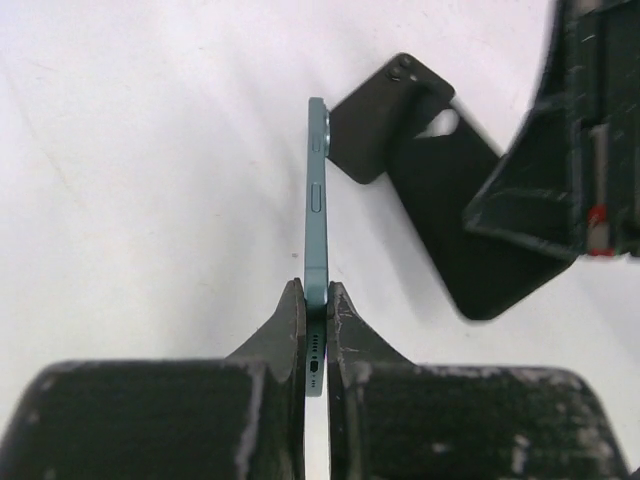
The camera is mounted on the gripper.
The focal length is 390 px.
1. Which is closer to the camera if you compare the case at column 440, row 190 and the phone at column 317, row 200?
The phone
2. Of point column 92, row 167 and point column 285, row 390, is the latter farther from the camera?
No
3. Between point column 266, row 442 and point column 625, row 130, what's closest to the camera?
Point column 266, row 442
4. Which has the larger depth value, point column 440, row 225 or point column 30, row 24?
Point column 30, row 24
5. How far into the scene is point column 45, row 288, counting from the camera? In cm, please.
26.0 centimetres
6. How far does the phone at column 317, row 200 sit from the case at column 440, row 190? In cm, please.
13.4 centimetres
